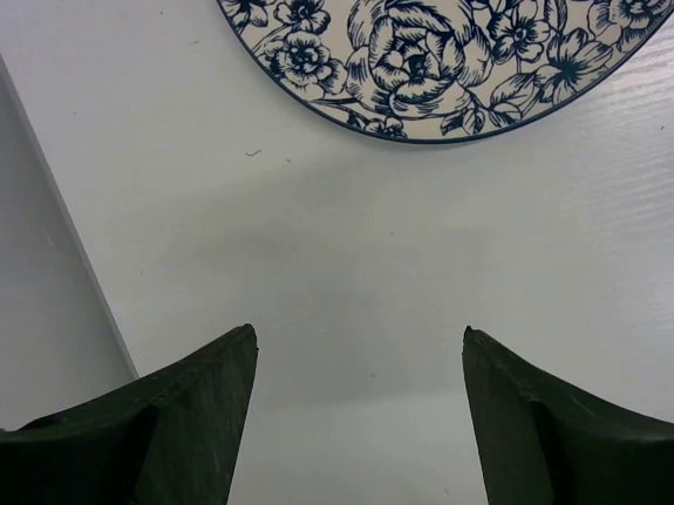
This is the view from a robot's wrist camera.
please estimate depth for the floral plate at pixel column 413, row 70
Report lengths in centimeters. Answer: Approximately 20.7 cm
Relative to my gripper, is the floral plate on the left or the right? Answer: Right
